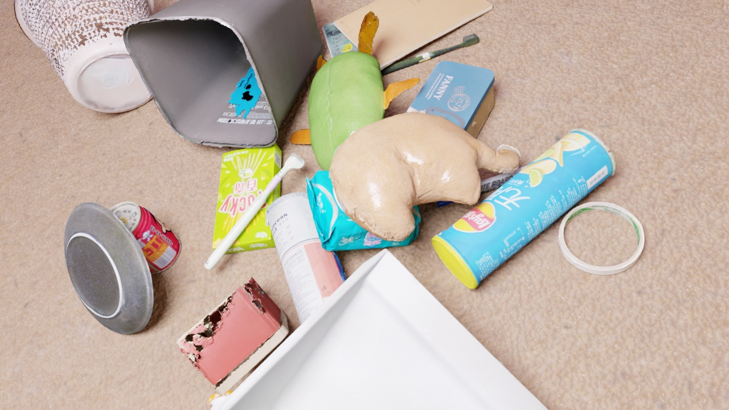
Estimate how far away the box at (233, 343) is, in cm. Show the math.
Opposite edges: (197, 370), (274, 302)
Actual span across the line of sight ≈ 10.7 cm
Apparent span = √((274 - 197)² + (370 - 302)²) = 103 px
Focal length ≈ 520 px
Distance from the camera = focal length × actual span / apparent span = 520 × 10.7 / 103 = 54.0 cm
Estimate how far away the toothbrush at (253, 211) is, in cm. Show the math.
Opposite edges: (300, 156), (204, 265)
Actual span across the line of sight ≈ 19.0 cm
Apparent span = √((300 - 204)² + (265 - 156)²) = 145 px
Distance from the camera = focal length × actual span / apparent span = 520 × 19.0 / 145 = 68.1 cm
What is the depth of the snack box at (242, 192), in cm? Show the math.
Opposite edges: (254, 147), (242, 251)
Actual span across the line of sight ≈ 14.6 cm
Apparent span = √((254 - 242)² + (251 - 147)²) = 105 px
Distance from the camera = focal length × actual span / apparent span = 520 × 14.6 / 105 = 72.3 cm
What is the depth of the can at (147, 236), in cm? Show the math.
Opposite edges: (123, 201), (167, 268)
Actual span across the line of sight ≈ 10.8 cm
Apparent span = √((167 - 123)² + (268 - 201)²) = 80 px
Distance from the camera = focal length × actual span / apparent span = 520 × 10.8 / 80 = 70.2 cm
